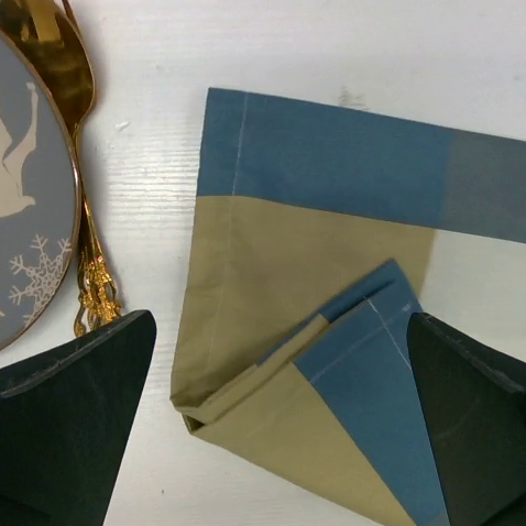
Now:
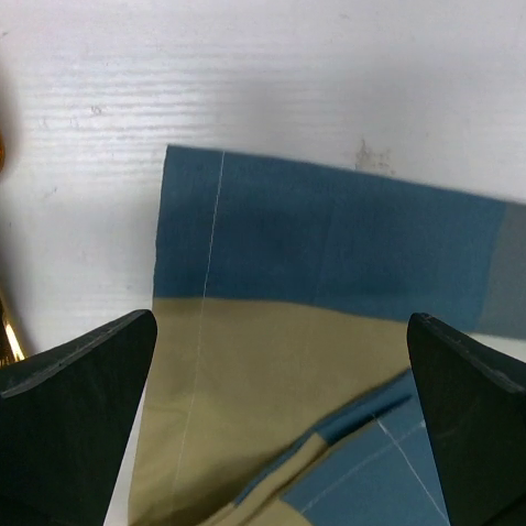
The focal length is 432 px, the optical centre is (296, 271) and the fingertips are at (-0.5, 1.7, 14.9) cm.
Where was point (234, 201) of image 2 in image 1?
[255, 126]
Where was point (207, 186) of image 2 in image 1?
[235, 116]
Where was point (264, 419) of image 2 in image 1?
[279, 301]
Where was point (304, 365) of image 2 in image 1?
[308, 256]
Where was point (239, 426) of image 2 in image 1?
[259, 308]
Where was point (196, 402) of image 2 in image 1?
[225, 289]
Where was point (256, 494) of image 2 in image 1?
[274, 359]
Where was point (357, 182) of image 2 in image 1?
[341, 115]
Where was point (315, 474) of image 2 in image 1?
[320, 346]
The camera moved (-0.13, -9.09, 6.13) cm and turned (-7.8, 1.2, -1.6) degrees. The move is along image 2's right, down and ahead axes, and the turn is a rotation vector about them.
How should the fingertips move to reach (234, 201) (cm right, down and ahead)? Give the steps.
In image 1: (255, 126)
Lens distortion: small
Corrected for the turn = (255, 126) rotated by (7.8, -1.2, 1.6) degrees = (248, 55)
Parallax in y = 55 − 201 = -146 px
Pixels from centre = 55 − 271 = -216 px
Depth = (focal length × move down − pixels from centre × move ahead) ÷ parallax = (432 × (-9.09) − (-216) × 6.13) ÷ (-146) = (-3926.88 − (-1324.08)) ÷ (-146) = -2602.8 ÷ (-146) = 17.8 cm
Right of the camera = (x − centre x) × depth ÷ focal length = (234 − 296) × 17.8 ÷ 432 = -2.6 cm
Down from the camera = (y − centre y) × depth ÷ focal length = (201 − 271) × 17.8 ÷ 432 = -2.9 cm
From the fingertips = (right, down, depth) − fingertips = (-2.6, -2.9, 17.8) − (-0.5, 1.7, 14.9) = (-2.1, -4.6, 2.9) cm
Between the fingers? no
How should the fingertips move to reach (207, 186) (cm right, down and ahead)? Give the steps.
In image 1: (235, 116)
Lens distortion: small
Corrected for the turn = (235, 116) rotated by (7.8, -1.2, 1.6) degrees = (227, 43)
Parallax in y = 43 − 186 = -143 px
Pixels from centre = 43 − 271 = -228 px
Depth = (focal length × move down − pixels from centre × move ahead) ÷ parallax = (432 × (-9.09) − (-228) × 6.13) ÷ (-143) = (-3926.88 − (-1397.64)) ÷ (-143) = -2529.24 ÷ (-143) = 17.7 cm
Right of the camera = (x − centre x) × depth ÷ focal length = (207 − 296) × 17.7 ÷ 432 = -3.6 cm
Down from the camera = (y − centre y) × depth ÷ focal length = (186 − 271) × 17.7 ÷ 432 = -3.5 cm
From the fingertips = (right, down, depth) − fingertips = (-3.6, -3.5, 17.7) − (-0.5, 1.7, 14.9) = (-3.1, -5.2, 2.8) cm
Between the fingers? no
